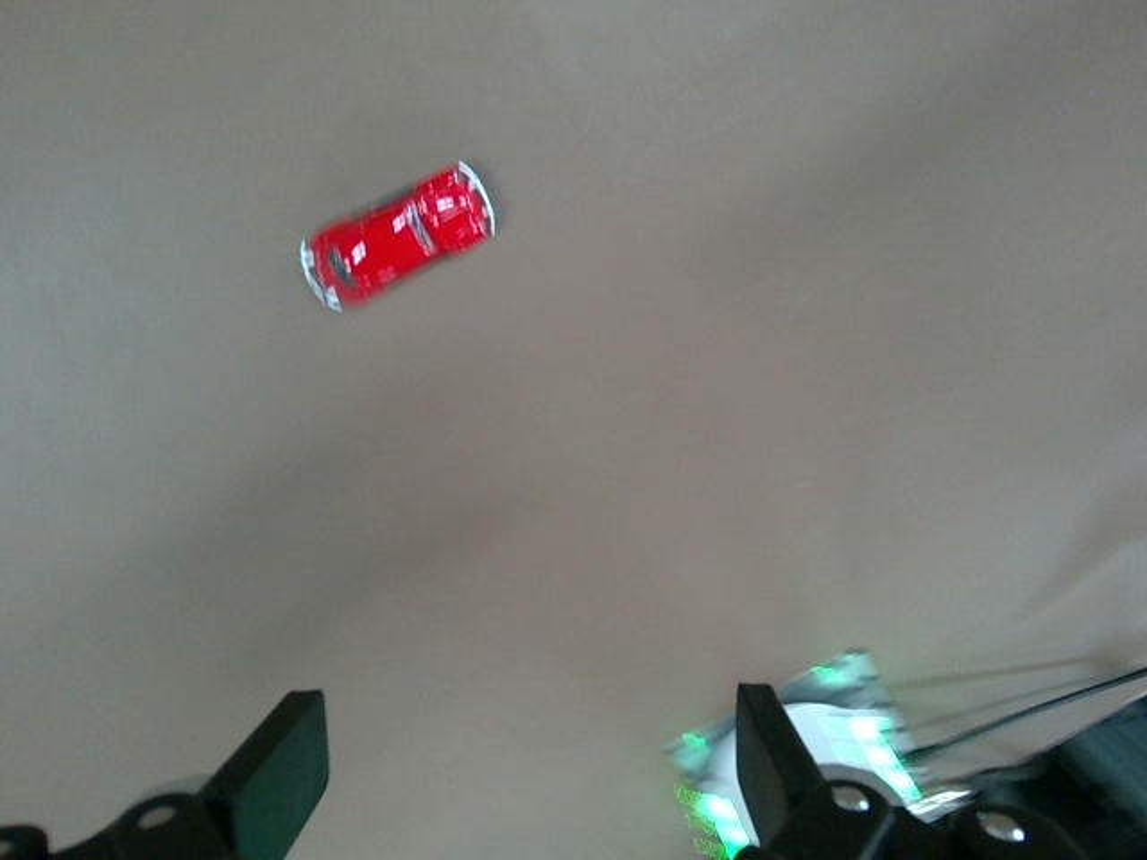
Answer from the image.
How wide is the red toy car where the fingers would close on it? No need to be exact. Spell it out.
four centimetres
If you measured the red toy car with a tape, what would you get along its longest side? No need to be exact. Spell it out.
twelve centimetres
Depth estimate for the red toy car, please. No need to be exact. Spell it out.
forty-two centimetres
